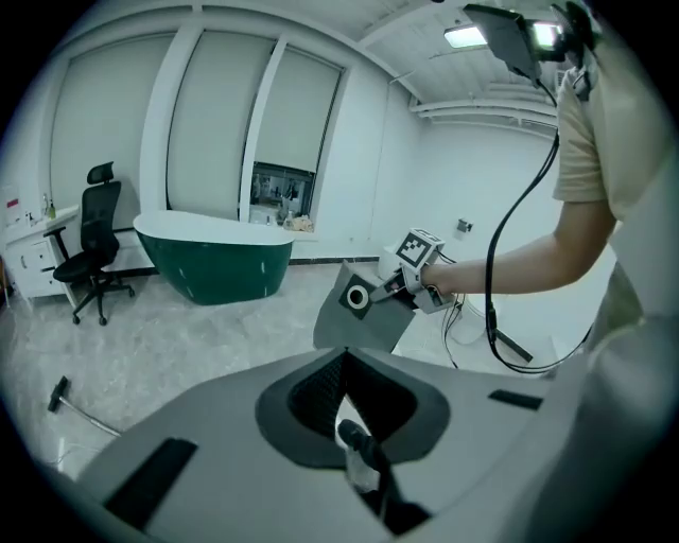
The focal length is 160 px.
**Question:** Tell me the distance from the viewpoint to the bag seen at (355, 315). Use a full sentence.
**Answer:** The depth at the bag seen at (355, 315) is 0.4 metres.

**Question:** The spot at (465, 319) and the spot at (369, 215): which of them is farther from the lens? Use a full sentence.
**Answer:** Checking the spot at (465, 319) against the spot at (369, 215), the farther from the camera turns out to be the spot at (369, 215).

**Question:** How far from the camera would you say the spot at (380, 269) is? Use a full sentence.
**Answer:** The photo places the spot at (380, 269) at a depth of 2.2 metres.

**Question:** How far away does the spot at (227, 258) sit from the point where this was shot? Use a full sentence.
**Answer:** From the viewpoint of this photo, the spot at (227, 258) is 0.9 metres away.

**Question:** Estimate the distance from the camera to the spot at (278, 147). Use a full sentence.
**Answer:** The spot at (278, 147) appears at a camera distance of 1.4 metres.

